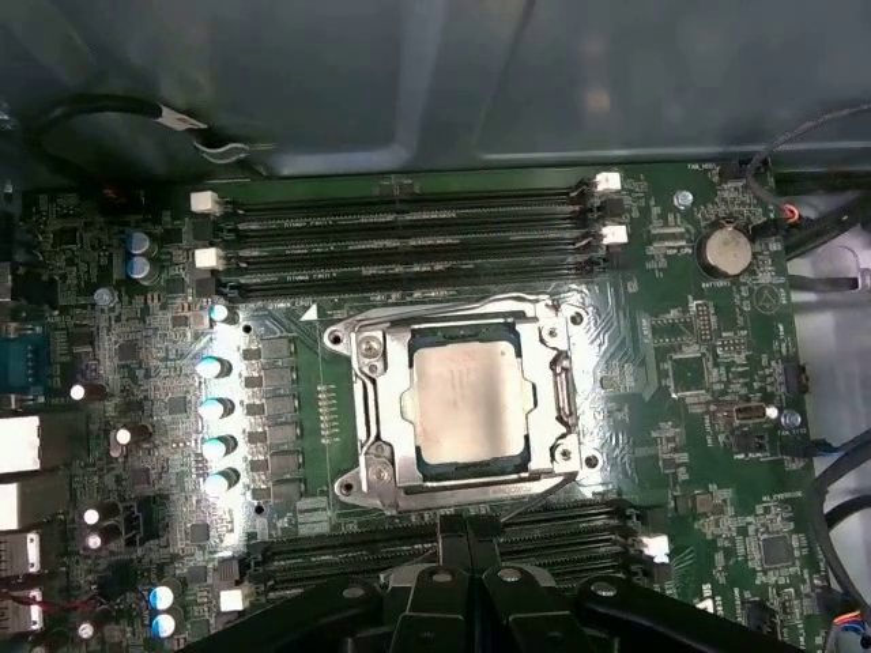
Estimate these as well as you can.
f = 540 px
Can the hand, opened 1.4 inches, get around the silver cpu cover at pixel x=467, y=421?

Nope

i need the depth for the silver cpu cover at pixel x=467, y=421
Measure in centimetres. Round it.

20 centimetres from the camera.

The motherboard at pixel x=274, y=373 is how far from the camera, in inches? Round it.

Around 8 inches.

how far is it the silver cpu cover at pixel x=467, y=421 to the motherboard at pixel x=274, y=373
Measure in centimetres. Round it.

They're about 7 centimetres apart.

